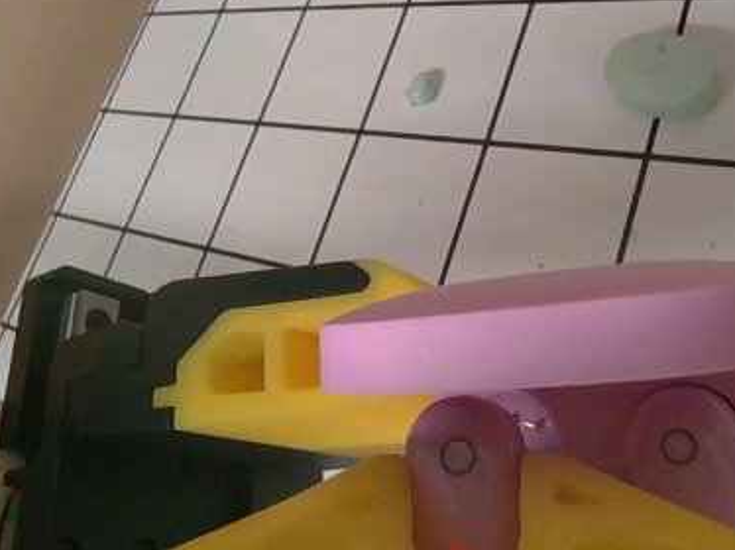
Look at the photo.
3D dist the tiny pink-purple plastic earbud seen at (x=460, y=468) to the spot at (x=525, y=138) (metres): 0.38
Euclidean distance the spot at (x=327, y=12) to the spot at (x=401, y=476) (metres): 0.54
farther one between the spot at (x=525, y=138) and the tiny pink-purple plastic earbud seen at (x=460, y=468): spot at (x=525, y=138)
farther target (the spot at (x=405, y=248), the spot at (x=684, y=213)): spot at (x=405, y=248)
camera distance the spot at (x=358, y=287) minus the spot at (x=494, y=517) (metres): 0.04
